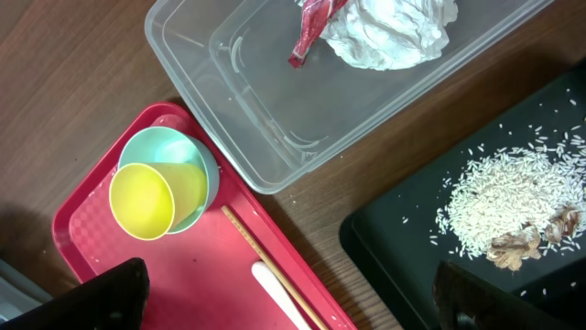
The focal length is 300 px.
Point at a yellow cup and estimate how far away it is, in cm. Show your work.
Position in the image: (150, 198)
Opposite edges: (157, 163), (157, 237)
Size in pixels = 237 − 163 = 74 px
Real size ≈ 7.3 cm
Distance = focal length × real size ÷ size in pixels = 300 × 7.3 ÷ 74 = 29.6 cm
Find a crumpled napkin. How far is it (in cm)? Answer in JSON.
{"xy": [389, 27], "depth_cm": 26.3}
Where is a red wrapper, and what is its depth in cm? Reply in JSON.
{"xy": [311, 27], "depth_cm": 28.6}
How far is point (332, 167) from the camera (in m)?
0.324
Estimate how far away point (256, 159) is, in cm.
25.6
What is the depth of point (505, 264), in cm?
28.5
